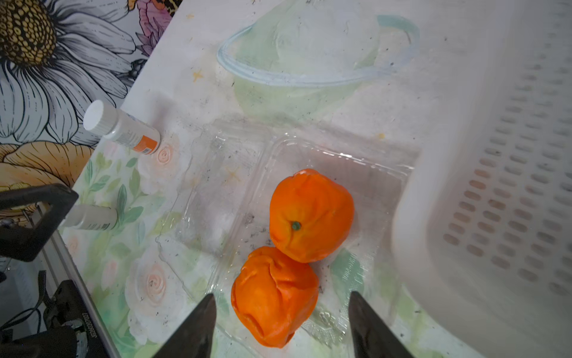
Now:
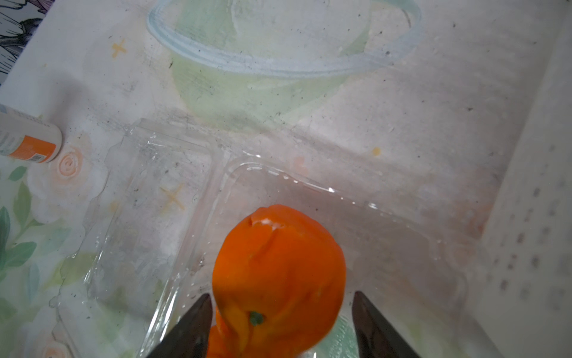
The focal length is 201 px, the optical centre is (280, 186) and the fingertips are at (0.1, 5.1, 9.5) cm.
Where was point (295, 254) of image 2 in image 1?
[319, 187]
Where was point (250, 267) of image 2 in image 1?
[293, 195]
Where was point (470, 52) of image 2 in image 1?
[458, 58]
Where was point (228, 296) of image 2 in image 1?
[279, 213]
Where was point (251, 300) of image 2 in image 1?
[293, 214]
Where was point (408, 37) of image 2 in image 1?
[408, 51]
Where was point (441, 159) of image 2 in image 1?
[431, 139]
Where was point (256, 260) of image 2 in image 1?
[297, 192]
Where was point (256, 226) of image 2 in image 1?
[297, 175]
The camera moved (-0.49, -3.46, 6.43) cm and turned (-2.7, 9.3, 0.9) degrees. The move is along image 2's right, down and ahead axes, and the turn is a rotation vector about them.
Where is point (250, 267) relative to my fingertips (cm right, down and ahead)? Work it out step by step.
Same point in image 1: (293, 195)
Lens distortion: small
Without the rotation = (293, 195) rotated by (2.7, -9.3, -0.9) degrees = (260, 186)
Disparity in y = 186 - 267 = -81 px
Pixels from centre = 186 - 186 = 0 px
Depth = (focal length · move down - pixels from centre · move ahead) / disparity = (201 · (-3.46) - 0 · 6.43) / (-81) = (-695.46 - 0) / (-81) = -695.46 / (-81) = 8.6 cm
Right of the camera ≈ -1.3 cm
Down from the camera ≈ 3.2 cm
Offset = (right, down, depth) - fingertips = (-1.3, 3.2, 8.6) - (0.1, 5.1, 9.5) = (-1.4, -1.9, -0.9) cm
Would the fingertips close on that exact spot? no
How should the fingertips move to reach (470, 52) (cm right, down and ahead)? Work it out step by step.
Same point in image 1: (458, 58)
Lens distortion: small
Without the rotation = (458, 58) rotated by (2.7, -9.3, -0.9) degrees = (409, 58)
Disparity in x = 409 - 470 = -61 px
Pixels from centre = 409 - 280 = 129 px
Depth = (focal length · move right - pixels from centre · move ahead) / disparity = (201 · (-0.49) - 129 · 6.43) / (-61) = (-98.49 - 829.47) / (-61) = -927.96 / (-61) = 15.2 cm
Right of the camera ≈ 14.4 cm
Down from the camera ≈ -9.5 cm
Offset = (right, down, depth) - fingertips = (14.4, -9.5, 15.2) - (0.1, 5.1, 9.5) = (14.3, -14.6, 5.7) cm
Would the fingertips close on that exact spot? no
